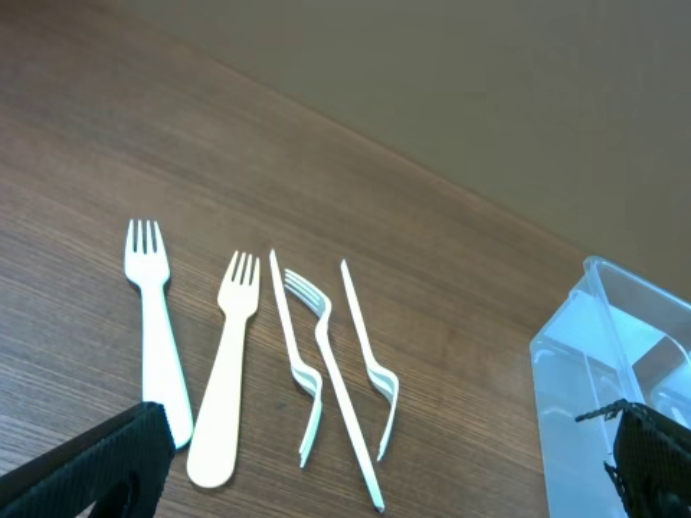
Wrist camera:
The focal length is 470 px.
The lateral shift required before the jaws line up with the white fork at 146,268 is 0.158 m to the left.
Only counting the approach direction, the plastic fork at 213,448 is forward of the fingertip plane by 0.097 m.
Aiming the tool tip at the plastic fork at 213,448 without moving forward requires 0.091 m to the left and 0.115 m down.
